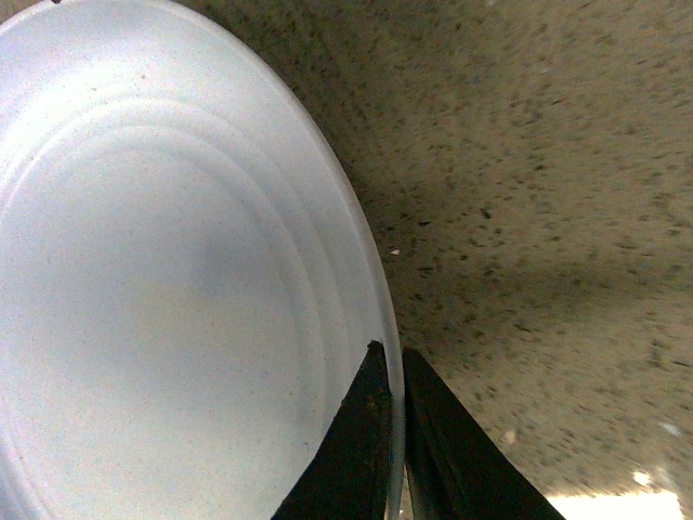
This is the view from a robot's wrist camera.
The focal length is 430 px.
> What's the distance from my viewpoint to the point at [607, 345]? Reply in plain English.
The z-distance from the camera to the point at [607, 345] is 118 millimeters.
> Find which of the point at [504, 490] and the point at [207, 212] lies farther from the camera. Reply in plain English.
From the camera's viewpoint, the farther of the point at [504, 490] and the point at [207, 212] is the point at [207, 212].
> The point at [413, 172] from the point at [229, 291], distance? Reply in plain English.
A straight line from the point at [413, 172] to the point at [229, 291] would be 66 millimeters long.
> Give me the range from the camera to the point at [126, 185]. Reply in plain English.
The camera is separated from the point at [126, 185] by 144 millimeters.
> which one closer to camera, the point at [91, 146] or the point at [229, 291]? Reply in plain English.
Out of the point at [91, 146] and the point at [229, 291], closest to the camera is the point at [229, 291].
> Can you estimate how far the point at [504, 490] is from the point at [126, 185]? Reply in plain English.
Measured in 3D, the distance from the point at [126, 185] to the point at [504, 490] is 140 millimeters.
